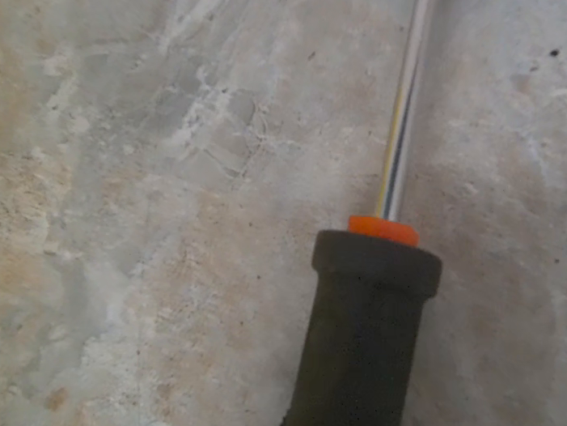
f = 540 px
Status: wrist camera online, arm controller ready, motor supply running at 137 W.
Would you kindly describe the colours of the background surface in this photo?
The surface is a mottled mix of grey and beige, with some whitish streaks.
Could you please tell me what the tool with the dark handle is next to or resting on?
The tool is resting on a mottled, stone-like surface.
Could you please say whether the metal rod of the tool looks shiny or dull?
The metal rod looks shiny.
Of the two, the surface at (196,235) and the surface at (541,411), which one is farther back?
the surface at (196,235)
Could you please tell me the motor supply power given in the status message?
137 W
